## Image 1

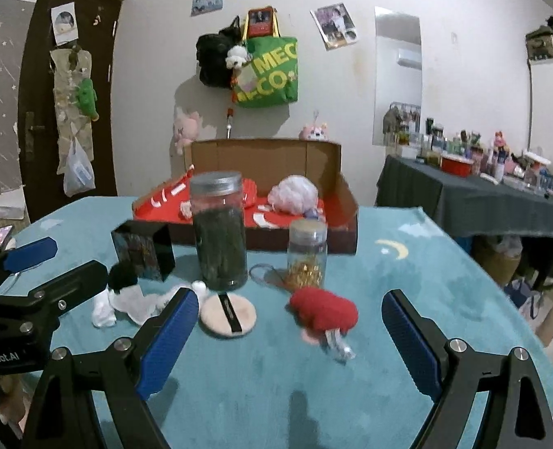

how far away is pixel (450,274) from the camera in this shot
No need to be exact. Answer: About 290 millimeters.
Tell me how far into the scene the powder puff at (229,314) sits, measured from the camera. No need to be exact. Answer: About 223 millimeters.
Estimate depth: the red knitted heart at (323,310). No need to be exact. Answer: About 209 millimeters.
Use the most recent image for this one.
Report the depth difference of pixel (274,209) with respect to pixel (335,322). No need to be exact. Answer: About 307 millimeters.
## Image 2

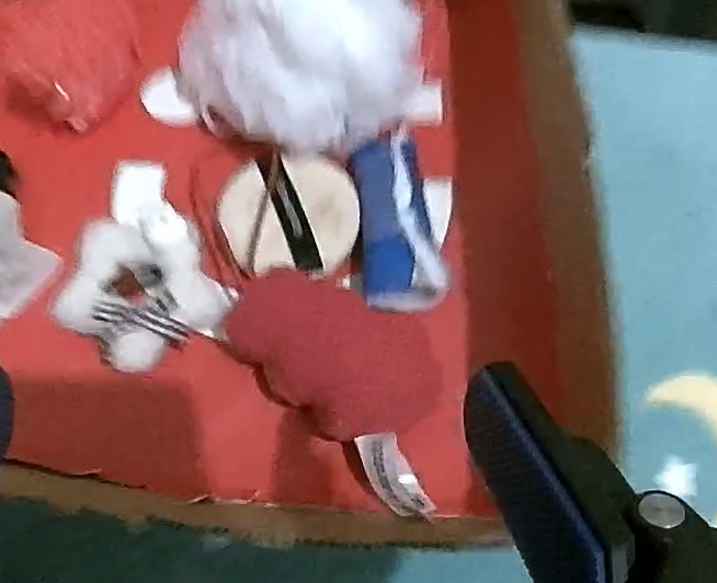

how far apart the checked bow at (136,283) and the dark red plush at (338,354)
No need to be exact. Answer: About 84 millimeters.
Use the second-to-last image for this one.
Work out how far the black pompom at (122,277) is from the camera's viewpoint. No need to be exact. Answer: About 251 millimeters.
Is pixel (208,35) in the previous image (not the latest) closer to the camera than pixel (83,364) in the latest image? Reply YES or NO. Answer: NO.
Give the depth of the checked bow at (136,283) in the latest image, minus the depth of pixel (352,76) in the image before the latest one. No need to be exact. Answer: -933 millimeters.
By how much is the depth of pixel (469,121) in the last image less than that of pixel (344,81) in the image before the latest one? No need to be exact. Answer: 908 millimeters.
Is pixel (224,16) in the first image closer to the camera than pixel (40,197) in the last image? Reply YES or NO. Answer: NO.
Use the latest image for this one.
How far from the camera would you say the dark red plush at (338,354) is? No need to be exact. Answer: About 205 millimeters.
